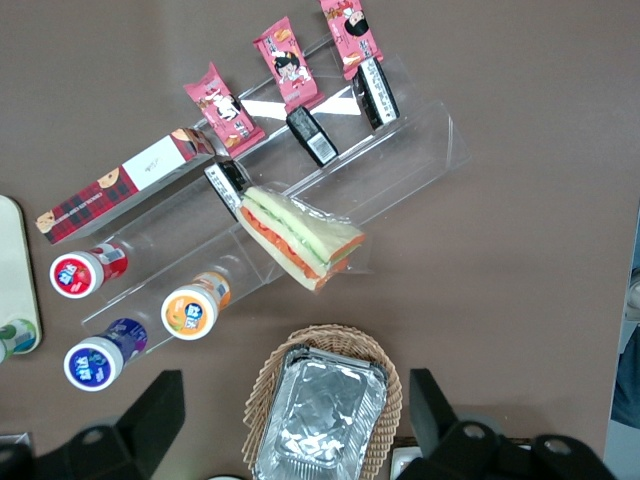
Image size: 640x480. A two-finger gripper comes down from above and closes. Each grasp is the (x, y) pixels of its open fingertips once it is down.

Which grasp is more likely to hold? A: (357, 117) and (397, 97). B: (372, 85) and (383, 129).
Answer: A

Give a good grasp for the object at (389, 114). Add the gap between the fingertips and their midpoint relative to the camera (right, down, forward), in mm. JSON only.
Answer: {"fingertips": [[353, 108], [394, 85]], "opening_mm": 56, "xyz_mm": [61, -175, 469]}

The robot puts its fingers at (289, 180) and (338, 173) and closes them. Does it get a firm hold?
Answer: No

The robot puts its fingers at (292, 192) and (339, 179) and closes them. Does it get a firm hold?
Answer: No

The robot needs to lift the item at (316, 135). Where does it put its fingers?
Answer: [[296, 153], [329, 126]]

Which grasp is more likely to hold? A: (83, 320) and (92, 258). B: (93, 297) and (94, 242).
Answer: B

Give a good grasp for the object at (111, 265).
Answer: [[75, 243], [101, 298]]

